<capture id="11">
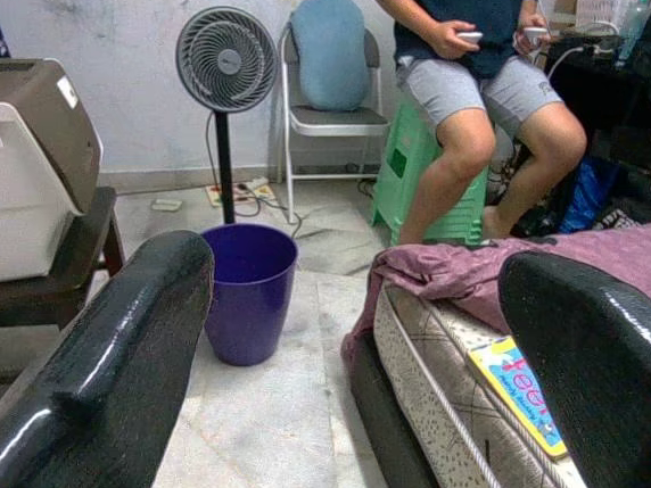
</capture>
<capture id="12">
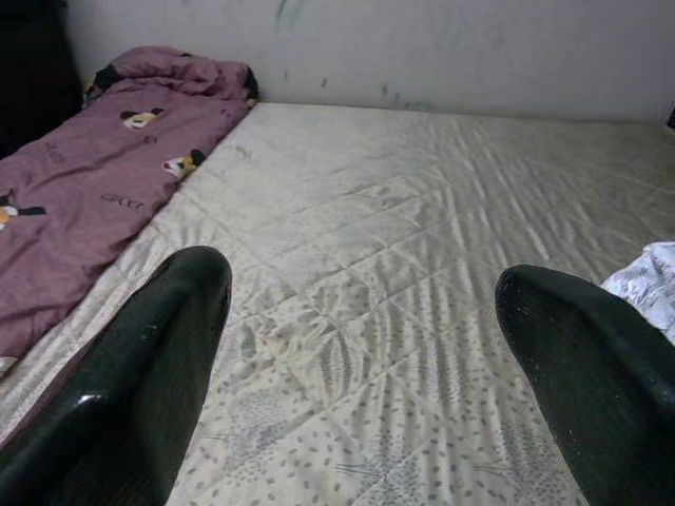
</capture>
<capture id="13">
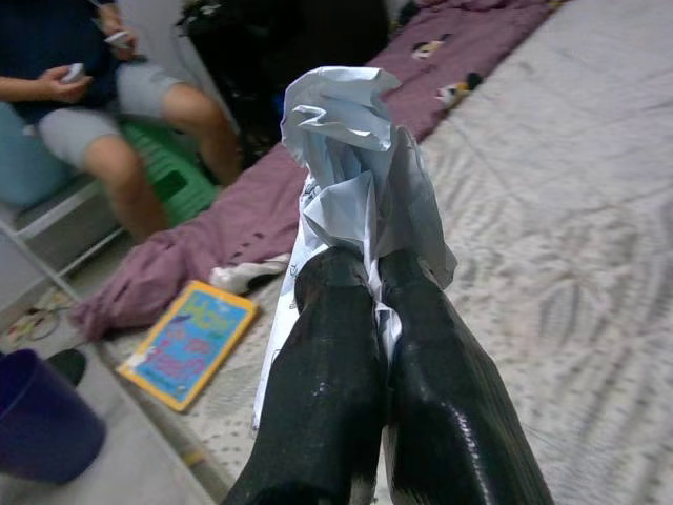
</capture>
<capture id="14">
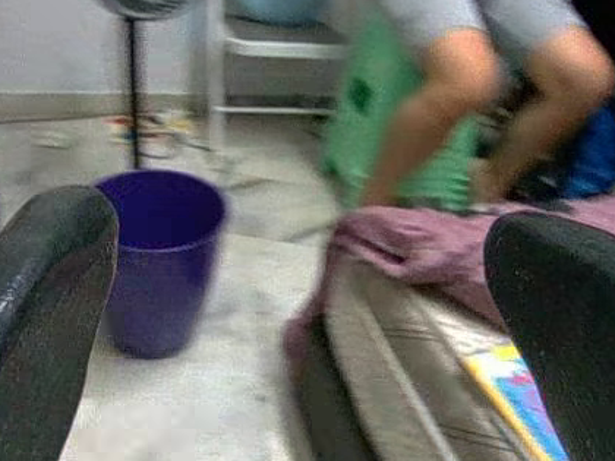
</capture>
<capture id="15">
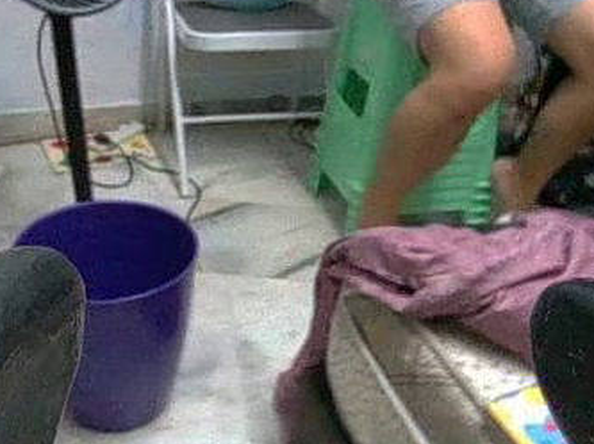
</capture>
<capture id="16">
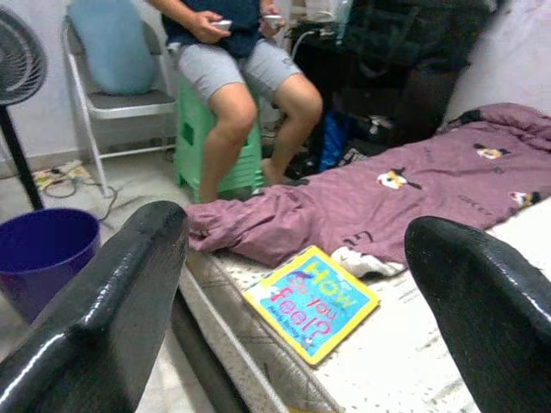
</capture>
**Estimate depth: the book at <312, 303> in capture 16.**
0.587 m

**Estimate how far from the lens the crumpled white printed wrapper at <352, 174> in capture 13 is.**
0.094 m

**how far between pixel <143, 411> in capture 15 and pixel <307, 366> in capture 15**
0.276 m

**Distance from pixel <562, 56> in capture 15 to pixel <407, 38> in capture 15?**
0.277 m

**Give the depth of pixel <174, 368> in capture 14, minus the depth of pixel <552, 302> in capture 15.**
0.983 m

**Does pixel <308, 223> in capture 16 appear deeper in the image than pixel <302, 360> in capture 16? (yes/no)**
yes

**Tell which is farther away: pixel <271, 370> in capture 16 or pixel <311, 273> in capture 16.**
pixel <311, 273> in capture 16

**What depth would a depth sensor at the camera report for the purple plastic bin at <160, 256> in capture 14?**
0.909 m

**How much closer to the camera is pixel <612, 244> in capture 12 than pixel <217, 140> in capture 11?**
0.502 m

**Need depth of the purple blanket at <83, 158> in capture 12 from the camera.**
0.937 m

